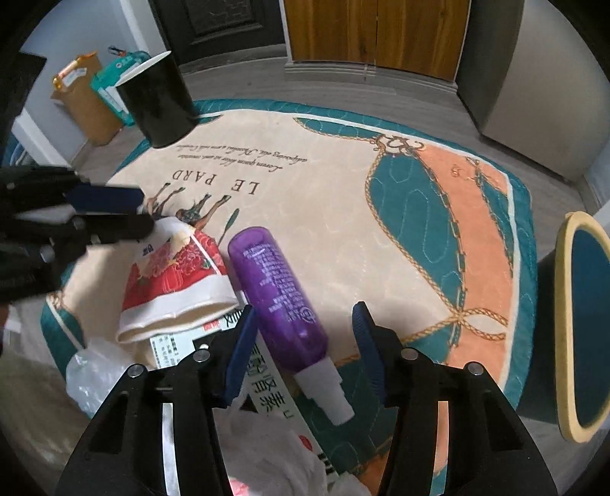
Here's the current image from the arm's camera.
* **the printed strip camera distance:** 103 mm
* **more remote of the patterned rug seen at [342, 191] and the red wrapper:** The patterned rug
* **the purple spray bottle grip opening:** 31 mm
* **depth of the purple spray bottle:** 122 mm
